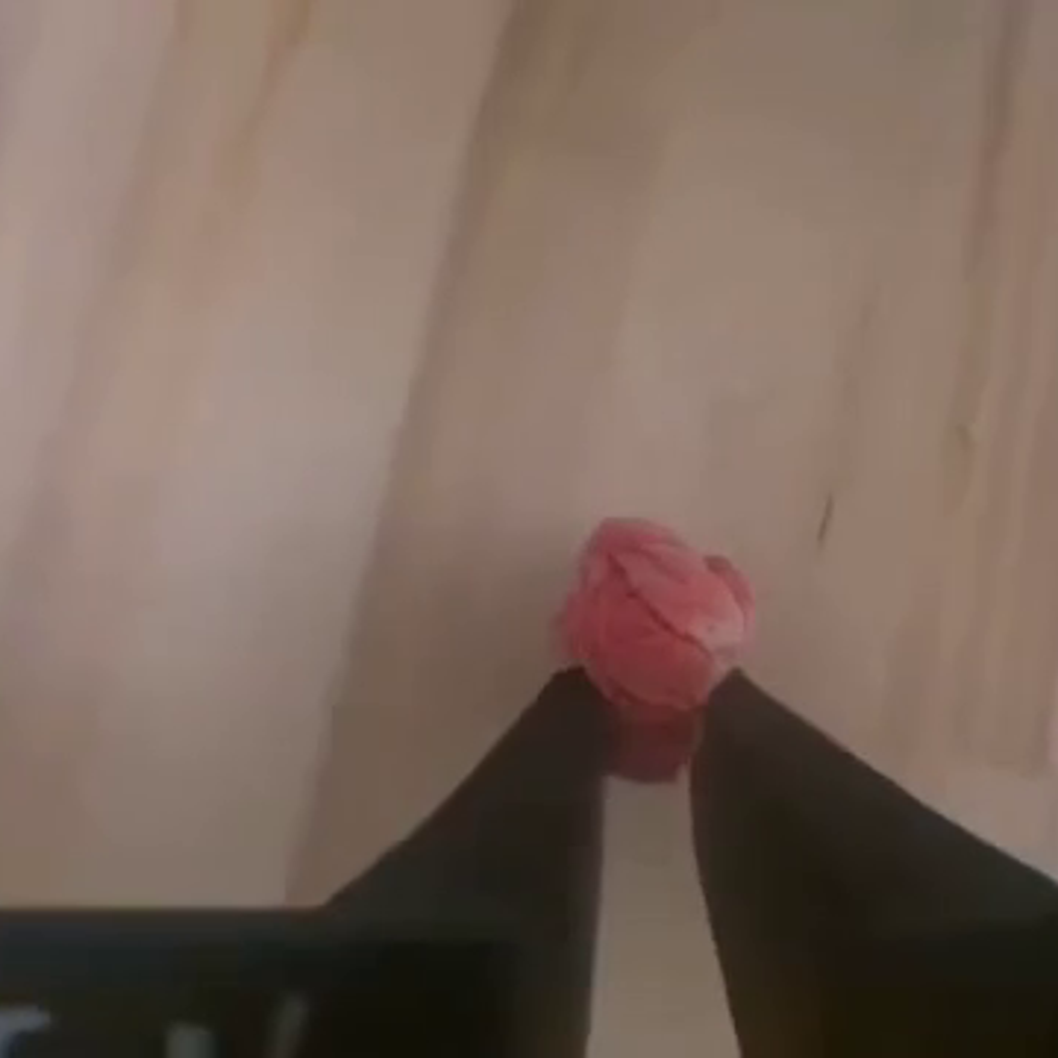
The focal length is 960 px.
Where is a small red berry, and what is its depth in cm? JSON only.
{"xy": [653, 612], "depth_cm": 10.1}
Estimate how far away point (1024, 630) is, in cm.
13.4
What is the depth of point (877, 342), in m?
0.132
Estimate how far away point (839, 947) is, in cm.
6.2
